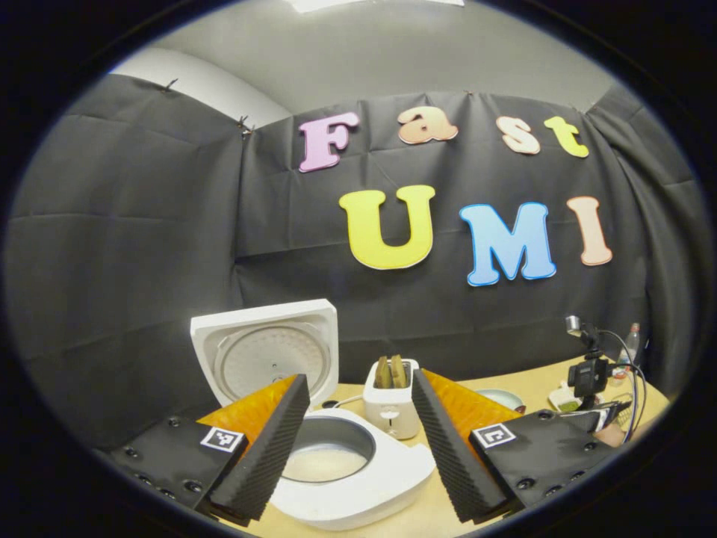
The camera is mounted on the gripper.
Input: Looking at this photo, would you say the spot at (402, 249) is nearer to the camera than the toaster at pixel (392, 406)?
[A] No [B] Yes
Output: A
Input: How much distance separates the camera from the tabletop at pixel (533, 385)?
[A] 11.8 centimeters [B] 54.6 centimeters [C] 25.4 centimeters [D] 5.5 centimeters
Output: B
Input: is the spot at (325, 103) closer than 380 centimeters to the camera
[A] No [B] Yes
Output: B
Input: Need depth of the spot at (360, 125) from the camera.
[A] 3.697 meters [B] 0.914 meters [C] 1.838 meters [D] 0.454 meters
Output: B
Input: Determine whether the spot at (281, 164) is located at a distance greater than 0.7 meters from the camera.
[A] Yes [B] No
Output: A
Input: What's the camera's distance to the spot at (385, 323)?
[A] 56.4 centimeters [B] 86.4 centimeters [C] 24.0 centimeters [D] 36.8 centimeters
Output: B
